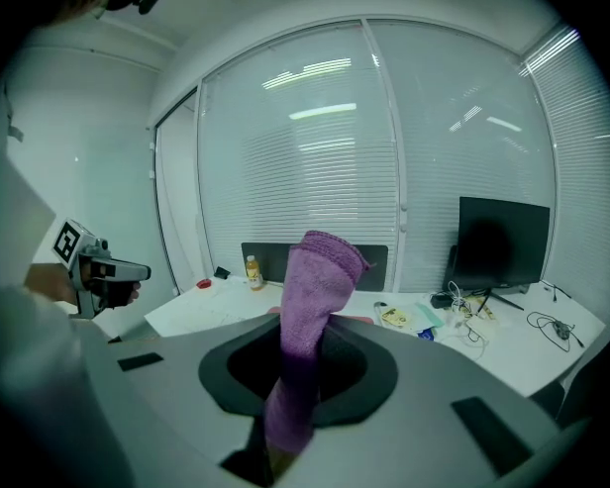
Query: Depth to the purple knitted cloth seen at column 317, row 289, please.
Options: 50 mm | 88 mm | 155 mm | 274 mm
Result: 88 mm
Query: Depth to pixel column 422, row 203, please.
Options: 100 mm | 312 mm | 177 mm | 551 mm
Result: 551 mm
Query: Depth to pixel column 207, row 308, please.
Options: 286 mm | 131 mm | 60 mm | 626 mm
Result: 626 mm
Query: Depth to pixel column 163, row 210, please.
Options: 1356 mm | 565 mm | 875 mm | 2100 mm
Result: 1356 mm
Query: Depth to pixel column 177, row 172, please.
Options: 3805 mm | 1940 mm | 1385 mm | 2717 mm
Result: 1385 mm
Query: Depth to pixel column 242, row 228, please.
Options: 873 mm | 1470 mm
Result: 873 mm
